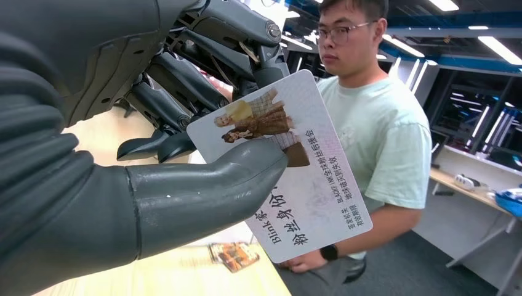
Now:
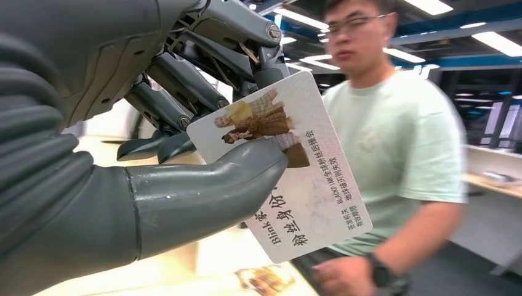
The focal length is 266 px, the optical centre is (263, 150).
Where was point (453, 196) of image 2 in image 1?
[409, 202]
